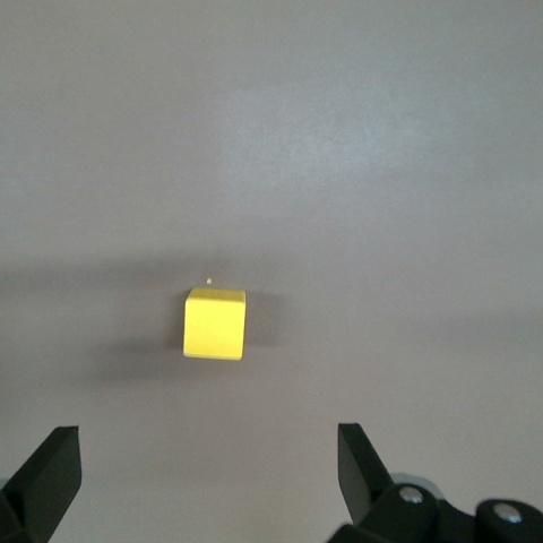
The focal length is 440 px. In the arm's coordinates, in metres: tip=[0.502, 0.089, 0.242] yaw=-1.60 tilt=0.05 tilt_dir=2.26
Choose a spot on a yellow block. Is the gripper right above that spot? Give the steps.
Yellow block: at (214, 310)
Spot straight below the gripper: (231, 312)
Offset right in the image: about -0.013 m
Offset up in the image: about 0.002 m
Image right, in the arm's axes = (cos(yaw), sin(yaw)) = (cos(-1.60), sin(-1.60)) = (-0.029, -1.000)
Image up, in the arm's axes = (-sin(yaw), cos(yaw)) = (1.000, -0.029)
Move = offset right * image right + offset up * image up = -0.013 * (-0.029, -1.000) + 0.002 * (1.000, -0.029) = (0.002, 0.013) m
Goal = tip + move = (0.502, 0.089) + (0.002, 0.013) = (0.504, 0.102) m
Distance to move = sqrt(0.002^2 + 0.013^2) = 0.013 m
Lined up (within 0.02 m)? 0.013 < 0.02, so yes
